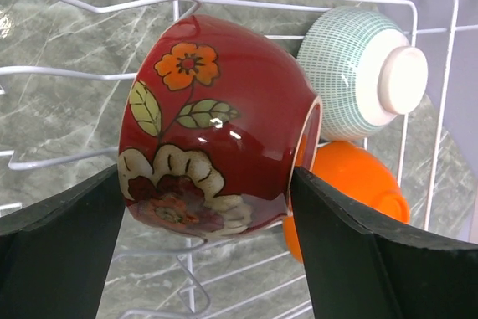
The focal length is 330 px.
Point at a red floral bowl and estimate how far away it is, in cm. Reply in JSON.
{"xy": [223, 107], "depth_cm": 11.6}
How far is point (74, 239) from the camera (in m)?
0.096
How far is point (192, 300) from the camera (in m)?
0.277
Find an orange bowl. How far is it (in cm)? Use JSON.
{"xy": [349, 168], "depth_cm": 25.9}
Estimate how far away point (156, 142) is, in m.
0.118
